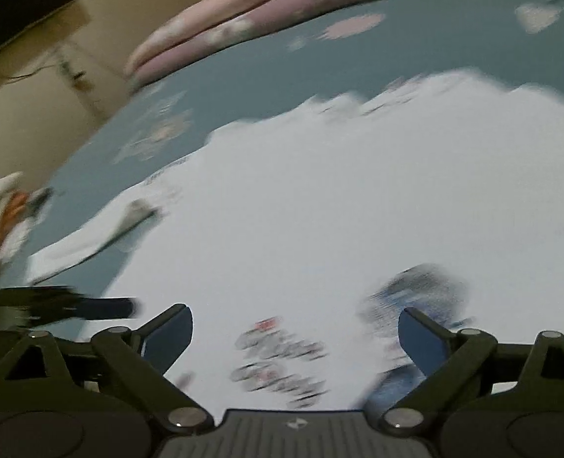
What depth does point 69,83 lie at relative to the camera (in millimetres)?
1654

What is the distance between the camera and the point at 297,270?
28.9cm

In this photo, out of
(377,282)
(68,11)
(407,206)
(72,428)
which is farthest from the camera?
(68,11)

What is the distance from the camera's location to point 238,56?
3.096ft

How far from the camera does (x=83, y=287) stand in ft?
1.493

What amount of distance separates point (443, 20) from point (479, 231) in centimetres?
49.8

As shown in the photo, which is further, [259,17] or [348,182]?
[259,17]

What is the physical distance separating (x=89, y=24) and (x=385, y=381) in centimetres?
233.2

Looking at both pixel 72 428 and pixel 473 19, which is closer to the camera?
pixel 72 428

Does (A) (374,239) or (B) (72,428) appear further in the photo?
(A) (374,239)

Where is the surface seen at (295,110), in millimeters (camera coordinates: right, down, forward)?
(19, -167, 495)

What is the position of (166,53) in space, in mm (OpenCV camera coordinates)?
(-470, -697, 1288)

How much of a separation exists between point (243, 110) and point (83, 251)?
0.359 m

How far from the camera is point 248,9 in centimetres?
103.6

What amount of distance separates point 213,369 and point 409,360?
0.473 ft

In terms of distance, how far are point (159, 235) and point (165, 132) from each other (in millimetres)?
386

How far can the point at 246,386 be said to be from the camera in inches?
9.25

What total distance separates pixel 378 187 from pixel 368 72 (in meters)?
0.271

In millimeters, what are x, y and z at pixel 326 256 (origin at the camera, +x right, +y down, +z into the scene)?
(35, 22, 284)

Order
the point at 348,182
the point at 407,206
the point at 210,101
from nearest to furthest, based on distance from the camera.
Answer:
the point at 407,206, the point at 348,182, the point at 210,101

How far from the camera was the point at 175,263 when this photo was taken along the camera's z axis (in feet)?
1.240

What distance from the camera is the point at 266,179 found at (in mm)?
407

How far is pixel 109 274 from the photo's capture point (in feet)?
1.451
